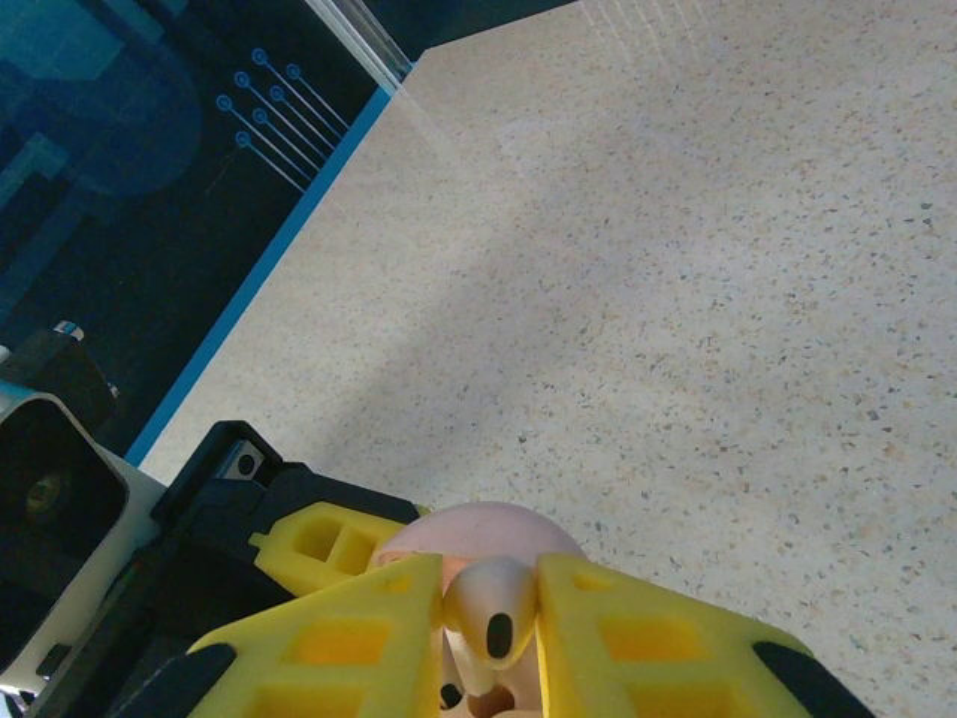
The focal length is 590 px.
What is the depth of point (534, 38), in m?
0.581
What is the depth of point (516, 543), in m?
0.107
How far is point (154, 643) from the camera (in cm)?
12.8
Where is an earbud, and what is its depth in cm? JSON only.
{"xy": [489, 605], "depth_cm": 8.0}
